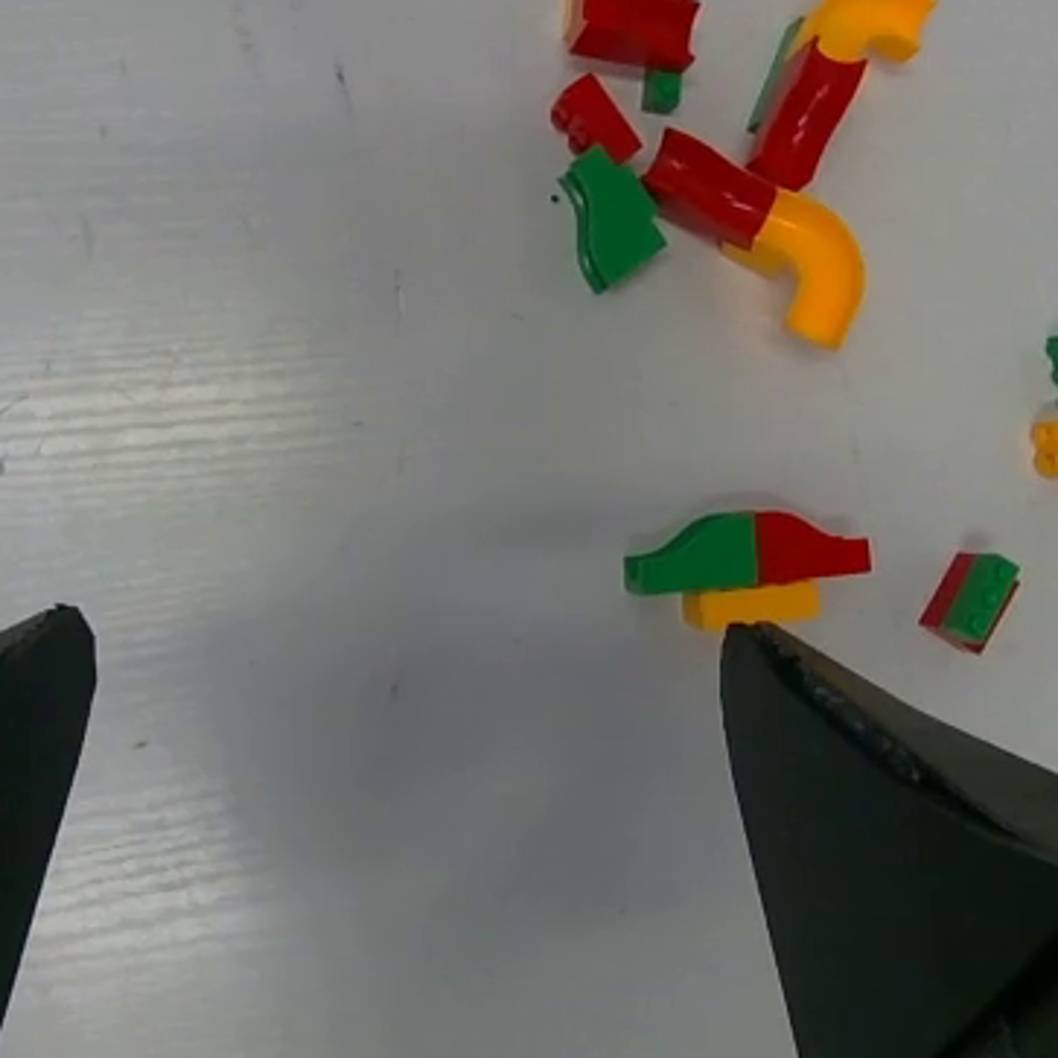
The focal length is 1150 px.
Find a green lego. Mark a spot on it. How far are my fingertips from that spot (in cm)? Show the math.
Where the fingertips would meet: pixel (402, 638), depth: about 14.9 cm
Green lego: pixel (616, 217), depth: about 29.3 cm
Ahead = object depth - fingertip depth = 29.3 - 14.9 = 14.4 cm
Right of the fingertips: about 4.9 cm
Down from the fingertips: about -9.1 cm
Straight-line distance = sqrt(ahead^2 + right^2 + down^2) = sqrt(14.4^2 + 4.9^2 + (-9.1)^2) = 17.7 cm
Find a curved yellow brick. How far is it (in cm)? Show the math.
Position in the image: (805, 234)
Opposite edges: (763, 223), (854, 313)
Apparent span = sqrt((854 - 763)^2 + (313 - 223)^2) = 128 px
Real span: about 3.3 cm
Distance from the camera = focal length * real span / apparent span = 1150 * 3.3 / 128 = 29.6 cm
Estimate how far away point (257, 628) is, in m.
0.297
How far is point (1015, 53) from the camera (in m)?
0.323
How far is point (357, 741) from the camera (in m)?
0.301
